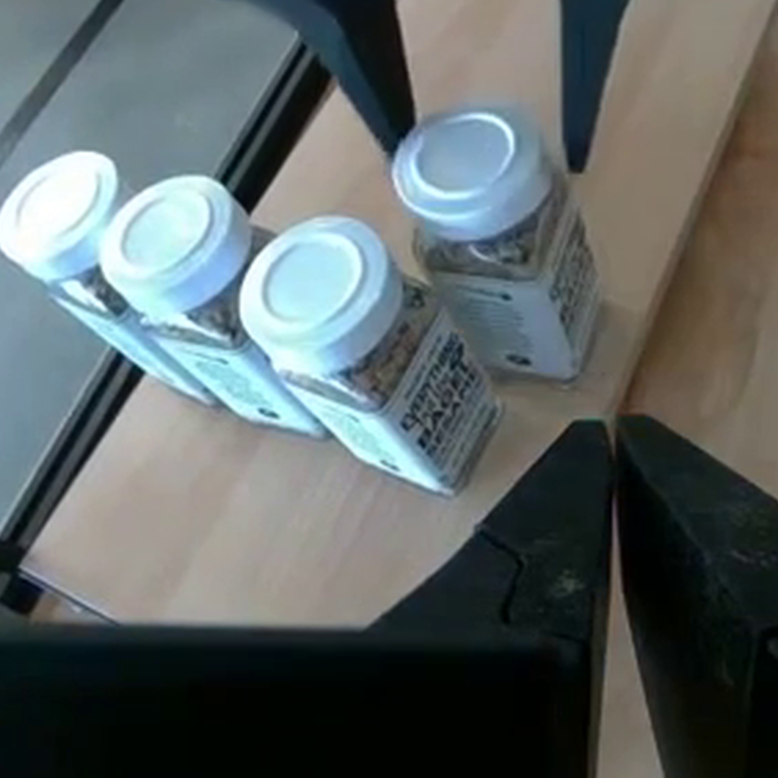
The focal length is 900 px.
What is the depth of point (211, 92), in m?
1.846
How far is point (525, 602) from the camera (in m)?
0.062
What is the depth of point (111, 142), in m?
1.843
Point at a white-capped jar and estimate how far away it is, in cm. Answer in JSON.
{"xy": [357, 335], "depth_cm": 23.9}
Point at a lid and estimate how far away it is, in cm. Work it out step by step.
Pixel: (177, 230)
Edges: (125, 296), (228, 193)
Size in the image = √((228 − 125)² + (296 − 193)²) = 146 px
Physical size ≈ 4.3 cm
Distance from the camera = focal length × physical size ÷ size in the image = 900 × 4.3 ÷ 146 = 26.5 cm
